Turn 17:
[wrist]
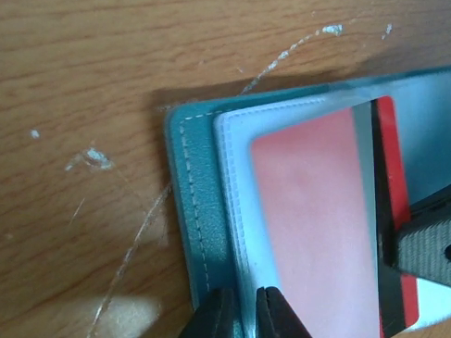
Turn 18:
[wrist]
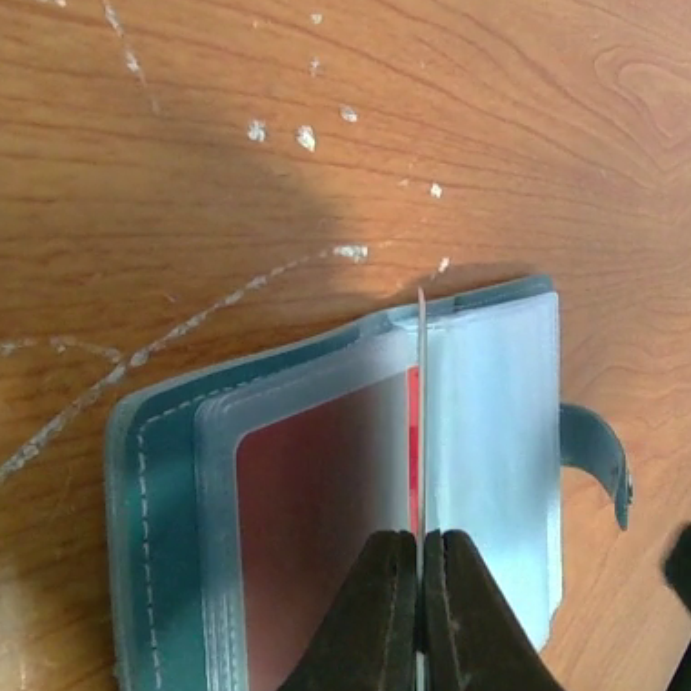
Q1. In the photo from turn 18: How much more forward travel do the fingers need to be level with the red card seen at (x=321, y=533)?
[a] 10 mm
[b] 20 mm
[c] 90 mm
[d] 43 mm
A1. b

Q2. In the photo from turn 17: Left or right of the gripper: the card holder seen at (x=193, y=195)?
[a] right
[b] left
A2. b

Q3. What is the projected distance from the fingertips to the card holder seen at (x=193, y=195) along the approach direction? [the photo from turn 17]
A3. 7 mm

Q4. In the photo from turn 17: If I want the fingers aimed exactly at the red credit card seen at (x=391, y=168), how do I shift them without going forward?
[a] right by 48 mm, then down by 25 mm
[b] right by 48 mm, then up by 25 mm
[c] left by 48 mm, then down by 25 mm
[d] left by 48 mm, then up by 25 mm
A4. b

